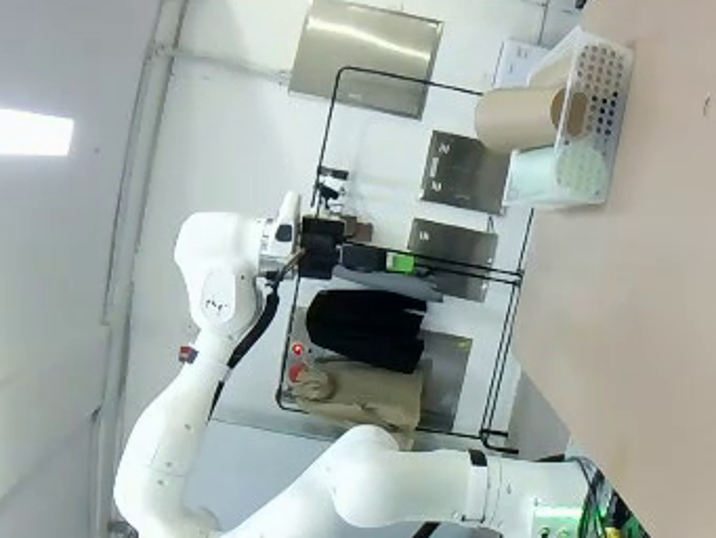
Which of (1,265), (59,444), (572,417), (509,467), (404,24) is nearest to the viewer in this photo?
(572,417)

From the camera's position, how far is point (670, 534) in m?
0.514

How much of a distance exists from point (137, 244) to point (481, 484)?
369.3 centimetres

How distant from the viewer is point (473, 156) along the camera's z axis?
4236 millimetres

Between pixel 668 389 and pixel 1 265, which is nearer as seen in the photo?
pixel 668 389

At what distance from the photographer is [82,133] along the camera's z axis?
3480mm

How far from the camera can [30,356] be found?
3.318 meters

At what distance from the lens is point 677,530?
50.6cm

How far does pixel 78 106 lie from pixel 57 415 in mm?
1532

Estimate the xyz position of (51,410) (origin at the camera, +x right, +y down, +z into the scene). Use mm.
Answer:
(-1565, 664, 3593)

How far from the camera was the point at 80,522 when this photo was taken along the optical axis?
13.315ft

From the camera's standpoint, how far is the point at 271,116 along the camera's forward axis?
168.85 inches

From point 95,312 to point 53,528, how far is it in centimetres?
118.6

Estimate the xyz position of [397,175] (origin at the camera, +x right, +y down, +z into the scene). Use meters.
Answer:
(0.216, -0.528, 4.265)

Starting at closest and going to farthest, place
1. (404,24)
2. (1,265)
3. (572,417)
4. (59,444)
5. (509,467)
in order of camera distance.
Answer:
(572,417) < (509,467) < (1,265) < (59,444) < (404,24)

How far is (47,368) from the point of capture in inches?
137.61

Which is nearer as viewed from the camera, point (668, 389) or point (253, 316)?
point (668, 389)

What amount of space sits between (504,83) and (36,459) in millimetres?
3143

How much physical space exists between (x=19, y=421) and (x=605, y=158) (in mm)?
3165

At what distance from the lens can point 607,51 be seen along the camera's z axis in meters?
0.857

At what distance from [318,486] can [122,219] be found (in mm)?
3387

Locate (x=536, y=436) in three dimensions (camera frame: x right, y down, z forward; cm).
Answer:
(91.3, 85.6, 376.7)

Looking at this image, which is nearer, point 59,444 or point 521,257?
point 59,444
